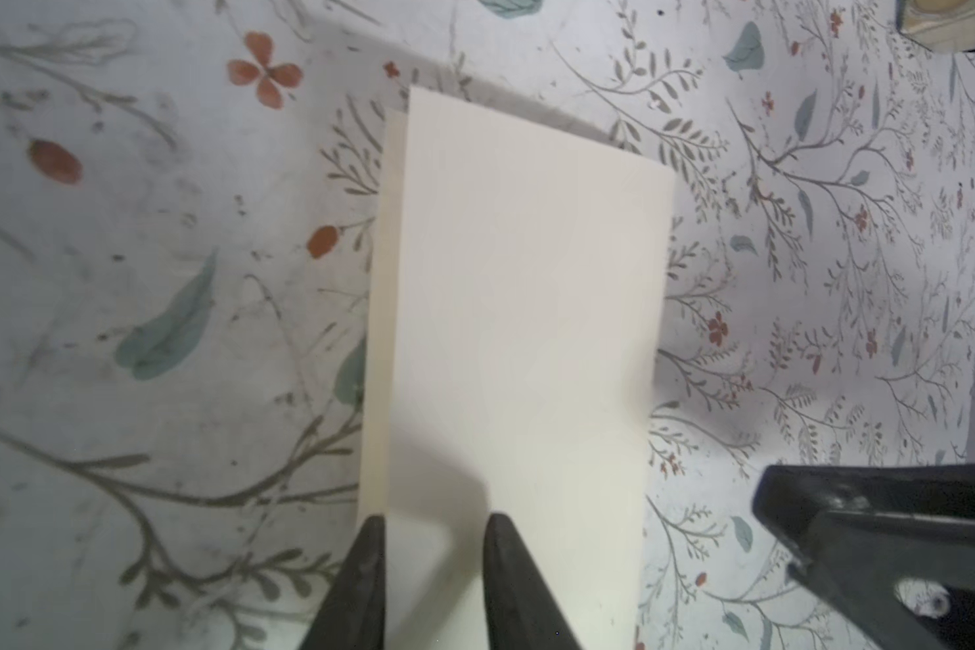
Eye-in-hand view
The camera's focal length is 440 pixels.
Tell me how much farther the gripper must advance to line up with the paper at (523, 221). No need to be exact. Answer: 4 cm
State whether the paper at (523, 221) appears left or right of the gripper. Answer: Right
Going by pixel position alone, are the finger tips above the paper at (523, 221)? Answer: No
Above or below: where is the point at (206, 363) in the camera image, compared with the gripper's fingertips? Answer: Above
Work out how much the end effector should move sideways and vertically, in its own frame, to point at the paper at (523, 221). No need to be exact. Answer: Right by 2 cm and up by 5 cm
